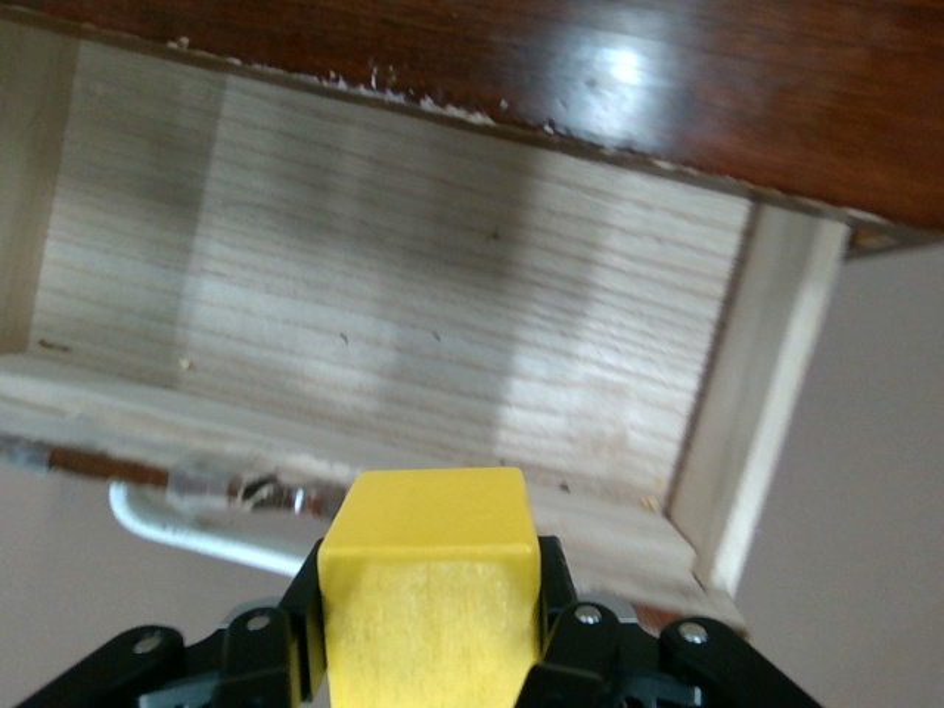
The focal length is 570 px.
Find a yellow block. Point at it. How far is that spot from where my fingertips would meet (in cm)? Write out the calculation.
Where the fingertips would meet: at (438, 564), depth ≈ 16.4 cm
Yellow block: at (428, 556), depth ≈ 12.4 cm
Ahead = object depth − fingertip depth = 12.4 − 16.4 = -4.0 cm
Right of the fingertips ≈ 0.1 cm
Down from the fingertips ≈ -1.6 cm
Straight-line distance = √(ahead² + right² + down²) = √((-4.0)² + 0.1² + (-1.6)²) = 4.3 cm
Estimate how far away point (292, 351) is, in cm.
25.4
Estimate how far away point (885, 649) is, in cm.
38.1
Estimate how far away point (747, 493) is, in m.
0.20
